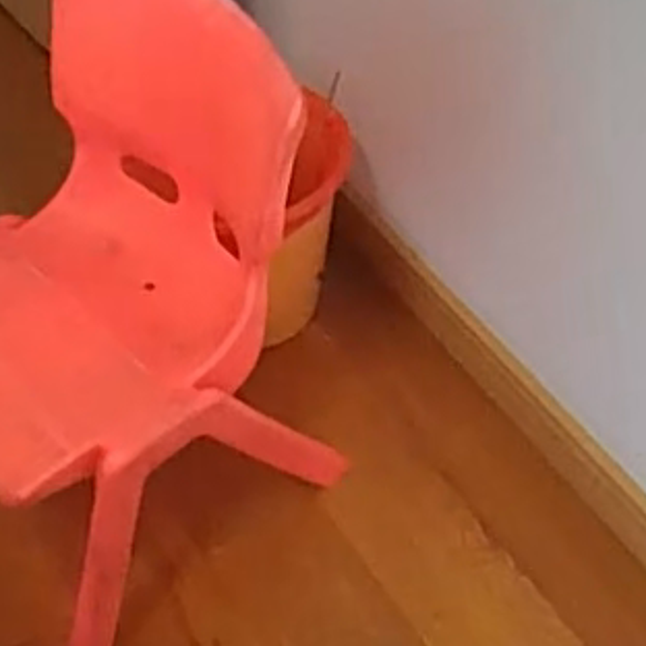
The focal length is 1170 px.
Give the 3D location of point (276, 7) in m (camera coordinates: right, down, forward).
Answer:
(-0.046, -0.314, 1.187)

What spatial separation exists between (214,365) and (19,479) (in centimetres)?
18.0

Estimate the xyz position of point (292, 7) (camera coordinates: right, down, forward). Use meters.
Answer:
(-0.029, -0.310, 1.171)

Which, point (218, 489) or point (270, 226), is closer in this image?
point (270, 226)

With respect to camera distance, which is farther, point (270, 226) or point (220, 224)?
point (220, 224)

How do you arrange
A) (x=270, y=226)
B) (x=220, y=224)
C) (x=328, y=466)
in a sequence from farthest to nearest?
(x=328, y=466), (x=220, y=224), (x=270, y=226)

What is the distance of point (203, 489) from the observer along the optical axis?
45.92 inches

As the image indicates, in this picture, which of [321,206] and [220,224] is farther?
[321,206]

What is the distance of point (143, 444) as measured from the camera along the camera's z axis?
0.929m

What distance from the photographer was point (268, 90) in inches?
36.99

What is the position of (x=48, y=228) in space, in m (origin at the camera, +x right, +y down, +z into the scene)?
(-0.254, -0.086, 1.098)

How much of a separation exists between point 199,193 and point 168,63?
0.122 m

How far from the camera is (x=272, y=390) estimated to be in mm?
1329

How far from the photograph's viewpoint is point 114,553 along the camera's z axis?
0.988 m

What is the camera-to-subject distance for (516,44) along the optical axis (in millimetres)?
1051

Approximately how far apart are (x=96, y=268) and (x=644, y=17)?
0.530 m

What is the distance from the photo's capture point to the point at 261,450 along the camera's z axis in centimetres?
103.7

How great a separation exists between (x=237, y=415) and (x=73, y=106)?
32.5 cm

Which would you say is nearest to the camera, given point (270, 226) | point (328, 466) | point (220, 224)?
point (270, 226)

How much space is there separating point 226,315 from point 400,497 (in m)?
0.310

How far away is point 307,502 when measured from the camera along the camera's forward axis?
3.815 ft

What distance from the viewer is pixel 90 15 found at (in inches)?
39.48

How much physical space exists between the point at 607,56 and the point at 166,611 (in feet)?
2.095
